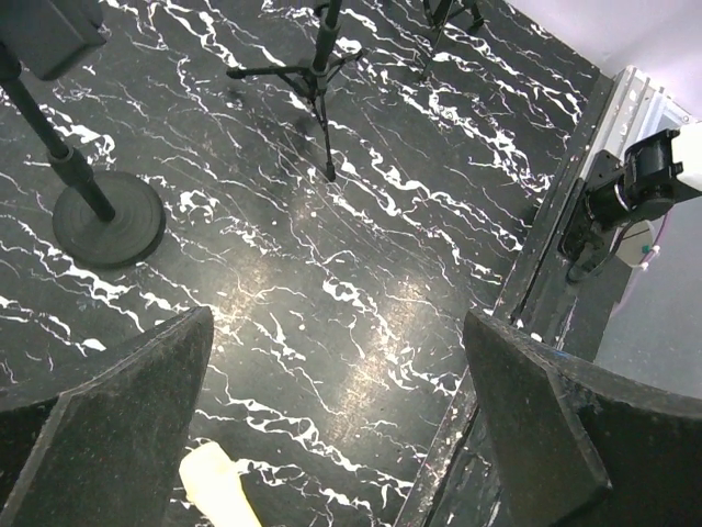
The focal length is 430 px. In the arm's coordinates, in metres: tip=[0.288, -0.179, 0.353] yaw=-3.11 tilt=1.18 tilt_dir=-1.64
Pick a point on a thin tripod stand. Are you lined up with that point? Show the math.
Thin tripod stand: pixel (313, 74)
Spot straight below the gripper: (266, 372)
Offset right in the image ≈ 0.026 m
Offset up in the image ≈ 0.319 m
Image right, in the arm's axes = (cos(yaw), sin(yaw)) = (cos(-3.11), sin(-3.11)) = (-1.000, -0.032)
Image up, in the arm's axes = (-sin(yaw), cos(yaw)) = (0.032, -1.000)
Move = offset right × image right + offset up × image up = 0.026 × (-1.000, -0.032) + 0.319 × (0.032, -1.000) = (-0.016, -0.320) m
Goal = tip + move = (0.288, -0.179) + (-0.016, -0.320) = (0.272, -0.499) m
Length of the move = √((-0.016)² + (-0.320)²) = 0.320 m
Lined up (within 0.02 m)? 0.320 ≥ 0.02, so no
